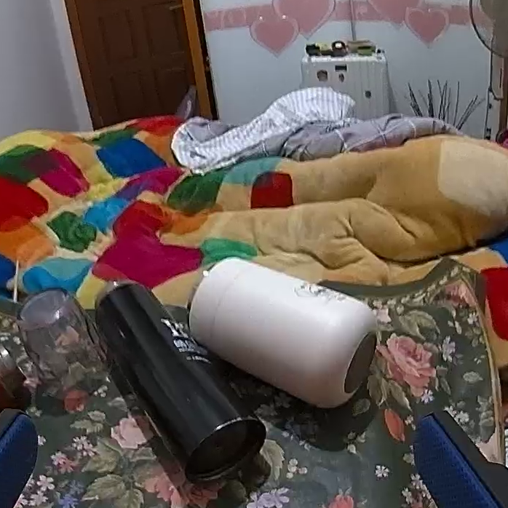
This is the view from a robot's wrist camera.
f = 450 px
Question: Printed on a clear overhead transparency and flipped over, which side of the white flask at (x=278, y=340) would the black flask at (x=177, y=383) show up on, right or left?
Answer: right

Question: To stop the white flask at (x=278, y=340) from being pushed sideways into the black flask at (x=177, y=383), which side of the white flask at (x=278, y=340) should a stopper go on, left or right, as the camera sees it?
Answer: left

